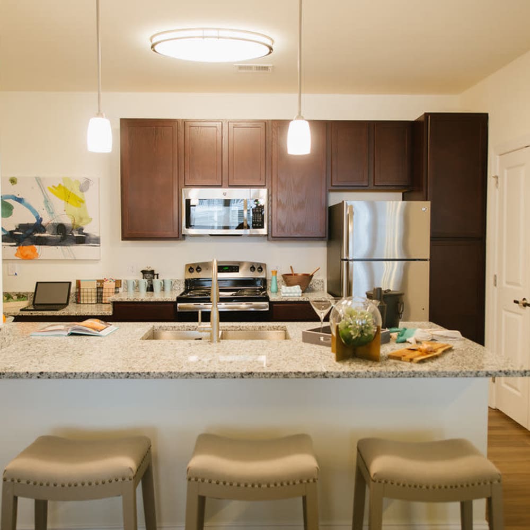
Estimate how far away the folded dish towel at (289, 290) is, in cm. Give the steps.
Endpoints: (280, 290), (302, 291)
True size ≈ 17.8 cm
Size in the image = √((302 − 280)² + (291 − 290)²) = 22 px
Focal length ≈ 520 px
Distance = focal length × true size / size in the image = 520 × 17.8 / 22 = 420.7 cm
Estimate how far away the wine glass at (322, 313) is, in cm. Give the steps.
Endpoints: (321, 299), (321, 328)
True size ≈ 13.0 cm
Size in the image = 328 − 299 = 29 px
Distance = focal length × true size / size in the image = 520 × 13.0 / 29 = 233.1 cm
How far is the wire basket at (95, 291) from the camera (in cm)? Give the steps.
Endpoints: (75, 291), (119, 290)
True size ≈ 39.4 cm
Size in the image = √((119 − 75)² + (291 − 290)²) = 44 px
Distance = focal length × true size / size in the image = 520 × 39.4 / 44 = 465.6 cm
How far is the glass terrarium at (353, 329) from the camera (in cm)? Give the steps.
Endpoints: (355, 297), (355, 358)
True size ≈ 23.6 cm
Size in the image = 358 − 297 = 61 px
Distance = focal length × true size / size in the image = 520 × 23.6 / 61 = 201.2 cm
